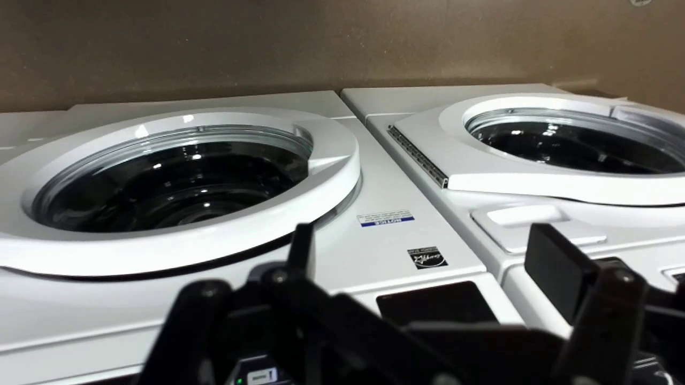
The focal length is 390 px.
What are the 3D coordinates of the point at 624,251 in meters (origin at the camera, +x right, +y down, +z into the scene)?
(0.319, 0.066, 0.450)

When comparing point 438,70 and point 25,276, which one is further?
point 438,70

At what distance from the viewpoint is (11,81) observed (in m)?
1.02

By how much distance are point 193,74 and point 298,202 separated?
2.734ft

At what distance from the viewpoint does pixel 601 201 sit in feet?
1.79

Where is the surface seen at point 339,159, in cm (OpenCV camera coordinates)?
(-1.0, -5.1, 57.9)

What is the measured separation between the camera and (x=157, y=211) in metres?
0.67

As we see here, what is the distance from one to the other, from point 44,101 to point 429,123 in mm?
1025

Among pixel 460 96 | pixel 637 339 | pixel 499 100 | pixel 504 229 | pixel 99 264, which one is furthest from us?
pixel 460 96

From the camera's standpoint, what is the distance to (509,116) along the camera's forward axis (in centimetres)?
96.4

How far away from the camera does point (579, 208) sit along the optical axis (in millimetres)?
538

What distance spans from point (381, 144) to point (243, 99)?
505 millimetres

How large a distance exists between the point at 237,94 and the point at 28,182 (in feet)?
2.24

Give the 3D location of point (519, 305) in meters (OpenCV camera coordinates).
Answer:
(0.173, 0.112, 0.393)

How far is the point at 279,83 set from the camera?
118.3 centimetres

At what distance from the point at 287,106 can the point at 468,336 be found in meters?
1.03

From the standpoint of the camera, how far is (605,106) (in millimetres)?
950

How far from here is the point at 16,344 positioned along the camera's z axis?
342 mm

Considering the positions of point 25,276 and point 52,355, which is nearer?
point 52,355

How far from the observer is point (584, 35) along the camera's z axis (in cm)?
132.1

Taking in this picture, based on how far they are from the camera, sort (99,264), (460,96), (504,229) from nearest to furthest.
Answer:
(99,264), (504,229), (460,96)

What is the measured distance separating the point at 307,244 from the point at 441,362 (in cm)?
7.2

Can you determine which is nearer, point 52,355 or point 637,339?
point 637,339
